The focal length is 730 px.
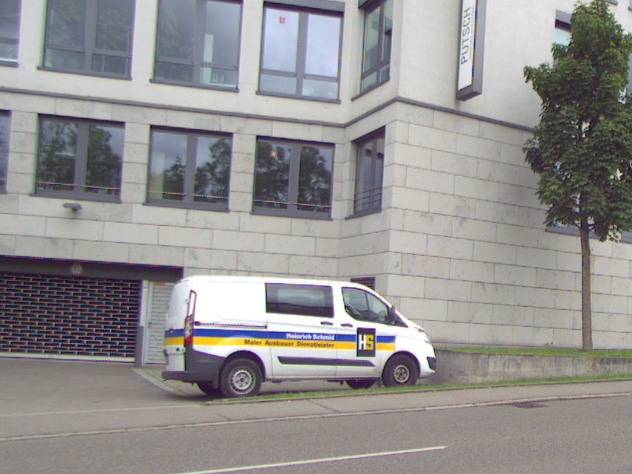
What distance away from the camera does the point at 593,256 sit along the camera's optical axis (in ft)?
64.2

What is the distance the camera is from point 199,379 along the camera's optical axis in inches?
533

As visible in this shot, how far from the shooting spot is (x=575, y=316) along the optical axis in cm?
1922

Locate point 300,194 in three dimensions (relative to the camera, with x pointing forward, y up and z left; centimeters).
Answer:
(2164, 117, 38)

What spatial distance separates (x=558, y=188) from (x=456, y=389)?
6241 millimetres

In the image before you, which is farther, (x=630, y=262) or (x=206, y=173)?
(x=206, y=173)

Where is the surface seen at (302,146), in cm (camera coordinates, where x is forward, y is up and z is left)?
(2261, 259, 33)

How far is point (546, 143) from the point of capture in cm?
1660

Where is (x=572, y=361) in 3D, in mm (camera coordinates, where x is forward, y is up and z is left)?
(14568, -2490, -5345)

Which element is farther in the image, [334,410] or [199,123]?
[199,123]

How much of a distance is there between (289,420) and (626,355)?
905 cm

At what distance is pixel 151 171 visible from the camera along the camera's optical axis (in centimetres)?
2117

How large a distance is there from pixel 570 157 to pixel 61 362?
1249 cm

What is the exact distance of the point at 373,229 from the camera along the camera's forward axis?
17803 mm

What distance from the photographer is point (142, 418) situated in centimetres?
986

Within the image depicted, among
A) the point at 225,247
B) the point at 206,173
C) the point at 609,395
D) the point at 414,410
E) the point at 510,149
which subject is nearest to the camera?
the point at 414,410

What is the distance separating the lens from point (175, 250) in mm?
19879

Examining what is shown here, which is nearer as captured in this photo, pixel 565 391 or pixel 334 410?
pixel 334 410

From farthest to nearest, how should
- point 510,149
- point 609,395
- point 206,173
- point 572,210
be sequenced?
point 206,173, point 510,149, point 572,210, point 609,395

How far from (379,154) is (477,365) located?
6.19 meters

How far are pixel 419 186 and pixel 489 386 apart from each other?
6.49 m

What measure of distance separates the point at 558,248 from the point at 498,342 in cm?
380

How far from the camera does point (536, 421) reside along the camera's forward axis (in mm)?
8732
